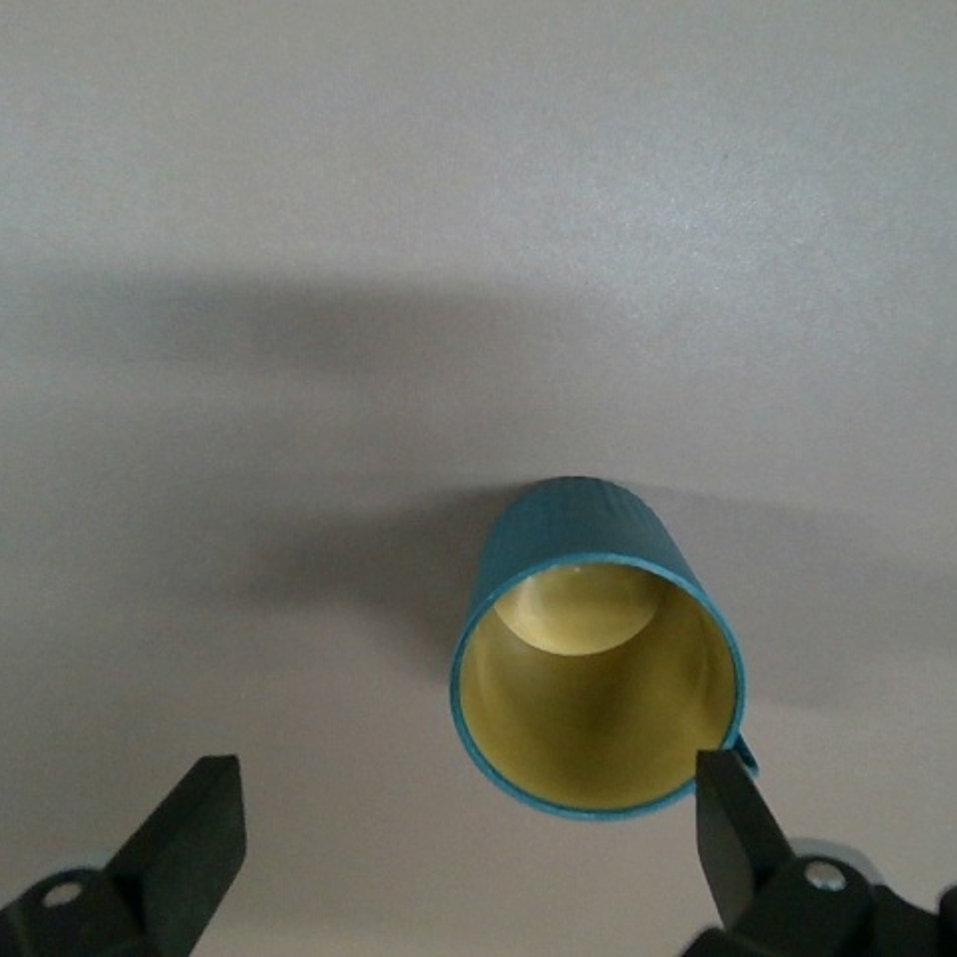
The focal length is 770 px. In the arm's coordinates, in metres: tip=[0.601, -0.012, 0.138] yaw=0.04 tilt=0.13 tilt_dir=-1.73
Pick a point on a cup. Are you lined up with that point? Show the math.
Cup: pixel (597, 646)
Where the gripper would land: (500, 549)
Error right in the image ~ 0.038 m
Error up in the image ~ -0.042 m
Image right, in the arm's axes = (cos(yaw), sin(yaw)) = (cos(0.04), sin(0.04)) = (0.999, 0.040)
Image up, in the arm's axes = (-sin(yaw), cos(yaw)) = (-0.040, 0.999)
Move = error right * image right + error up * image up = 0.038 * (0.999, 0.040) + (-0.042) * (-0.040, 0.999) = (0.040, -0.040) m
Target = tip + move = (0.601, -0.012) + (0.040, -0.040) = (0.641, -0.052) m
Distance to move = sqrt(0.040**2 + (-0.040)**2) = 0.057 m
Lined up (within 0.02 m)? 0.057 >= 0.02, so no
